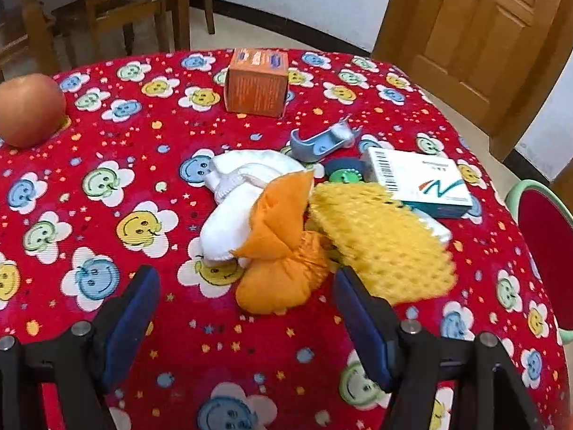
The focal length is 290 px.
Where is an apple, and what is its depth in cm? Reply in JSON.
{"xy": [28, 110], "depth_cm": 18.2}
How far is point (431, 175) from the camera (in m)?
0.188
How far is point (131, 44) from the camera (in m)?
1.404
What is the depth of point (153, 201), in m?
0.181
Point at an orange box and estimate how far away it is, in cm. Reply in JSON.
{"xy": [257, 82], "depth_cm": 21.8}
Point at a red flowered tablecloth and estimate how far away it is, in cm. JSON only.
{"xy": [65, 259], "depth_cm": 14.9}
